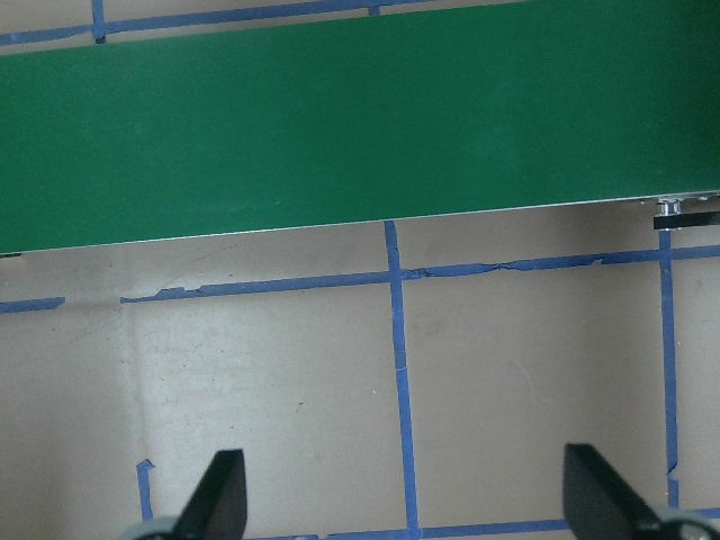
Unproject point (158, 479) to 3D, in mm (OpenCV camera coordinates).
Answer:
(-198, 202, 497)

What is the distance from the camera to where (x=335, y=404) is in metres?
0.487

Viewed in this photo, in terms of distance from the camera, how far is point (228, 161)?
15.67 inches

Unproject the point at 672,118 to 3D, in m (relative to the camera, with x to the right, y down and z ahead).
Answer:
(0.228, -0.112, 0.384)

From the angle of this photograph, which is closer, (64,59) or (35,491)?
(64,59)

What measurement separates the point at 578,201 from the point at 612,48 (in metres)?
0.115

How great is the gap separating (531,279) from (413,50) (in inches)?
8.84

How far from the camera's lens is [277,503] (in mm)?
495

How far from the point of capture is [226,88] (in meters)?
0.395

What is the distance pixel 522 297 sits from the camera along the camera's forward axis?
1.556 feet

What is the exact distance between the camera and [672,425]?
478mm

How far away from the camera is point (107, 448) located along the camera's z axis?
0.497 m

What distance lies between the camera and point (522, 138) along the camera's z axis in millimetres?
388

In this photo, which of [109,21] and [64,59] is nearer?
[64,59]

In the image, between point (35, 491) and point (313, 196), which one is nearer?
point (313, 196)

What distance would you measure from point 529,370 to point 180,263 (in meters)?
0.337

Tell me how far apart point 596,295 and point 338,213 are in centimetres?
25.2

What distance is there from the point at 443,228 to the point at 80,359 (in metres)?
0.362

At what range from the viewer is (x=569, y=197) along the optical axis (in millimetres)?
388

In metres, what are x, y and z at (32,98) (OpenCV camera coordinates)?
(-0.258, -0.133, 0.402)

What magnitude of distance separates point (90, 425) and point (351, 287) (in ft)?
0.929
